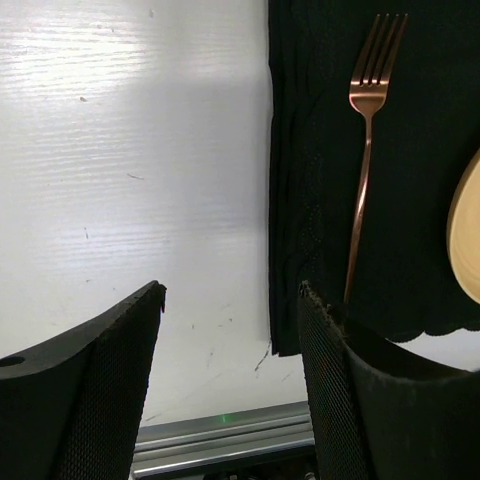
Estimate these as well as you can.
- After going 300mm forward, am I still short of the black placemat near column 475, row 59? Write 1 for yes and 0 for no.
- 0
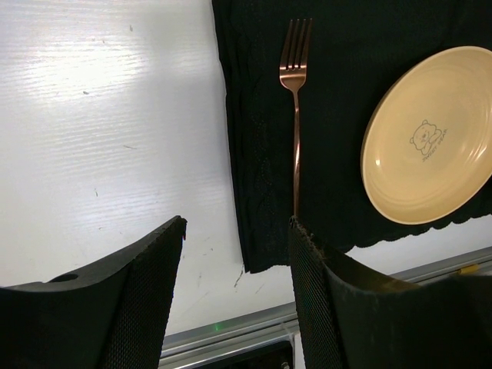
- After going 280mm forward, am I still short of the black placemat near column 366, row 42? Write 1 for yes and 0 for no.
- 0
